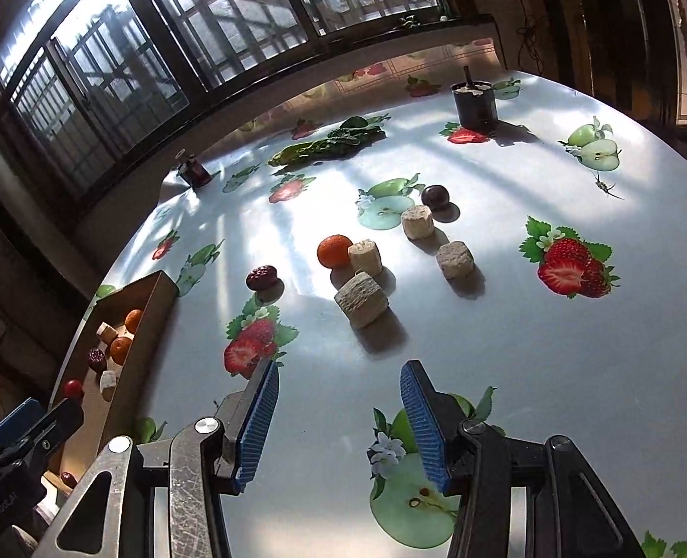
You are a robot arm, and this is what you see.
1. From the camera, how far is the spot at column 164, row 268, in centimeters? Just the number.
43.1
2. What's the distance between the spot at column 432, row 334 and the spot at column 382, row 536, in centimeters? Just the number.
13.1
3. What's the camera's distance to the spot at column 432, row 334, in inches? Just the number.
7.7
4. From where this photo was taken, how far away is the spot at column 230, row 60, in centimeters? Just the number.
109.9
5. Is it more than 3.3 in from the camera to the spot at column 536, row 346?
yep
